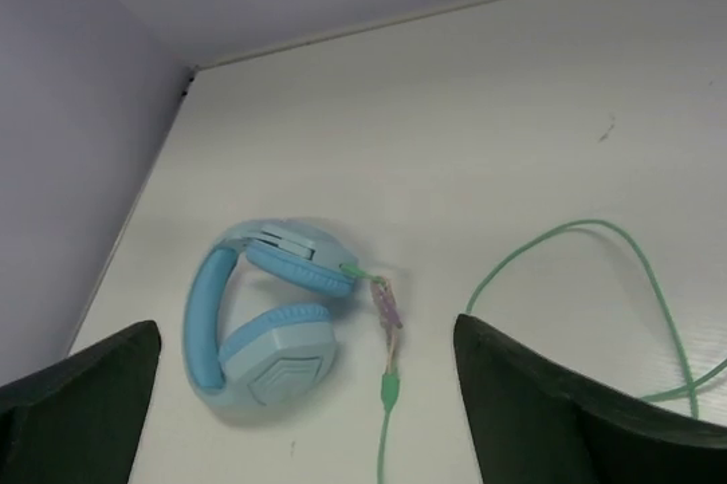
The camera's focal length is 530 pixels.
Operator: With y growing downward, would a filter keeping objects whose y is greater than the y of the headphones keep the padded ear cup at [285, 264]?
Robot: no
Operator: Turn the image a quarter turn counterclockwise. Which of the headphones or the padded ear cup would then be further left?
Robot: the padded ear cup
